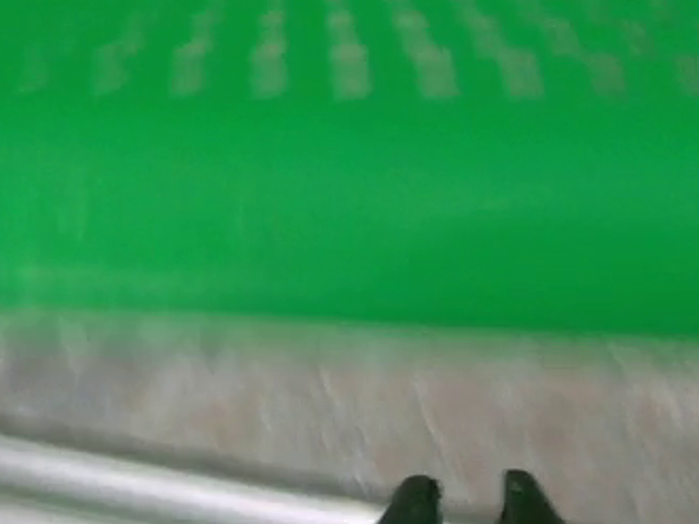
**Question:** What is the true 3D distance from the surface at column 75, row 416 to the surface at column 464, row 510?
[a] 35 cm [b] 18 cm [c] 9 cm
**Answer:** [c] 9 cm

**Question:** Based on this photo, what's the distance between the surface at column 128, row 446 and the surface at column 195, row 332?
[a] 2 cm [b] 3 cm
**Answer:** [b] 3 cm

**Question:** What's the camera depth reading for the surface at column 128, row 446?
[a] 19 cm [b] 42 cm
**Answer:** [a] 19 cm

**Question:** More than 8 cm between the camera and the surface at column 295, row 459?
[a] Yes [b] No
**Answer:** [a] Yes

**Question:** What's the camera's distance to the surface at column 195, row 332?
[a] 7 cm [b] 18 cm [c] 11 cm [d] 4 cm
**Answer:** [b] 18 cm

